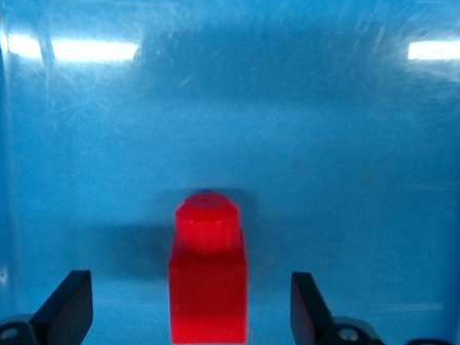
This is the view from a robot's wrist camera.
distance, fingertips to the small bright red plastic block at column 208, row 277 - 20 mm.
